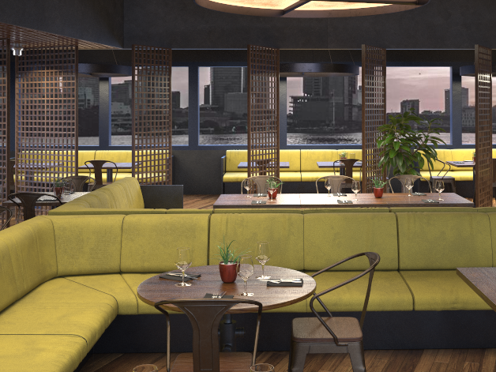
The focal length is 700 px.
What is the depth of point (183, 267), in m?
3.925
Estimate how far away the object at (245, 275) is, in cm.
376.3
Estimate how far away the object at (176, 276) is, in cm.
414.4
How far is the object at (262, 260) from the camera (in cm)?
414.1
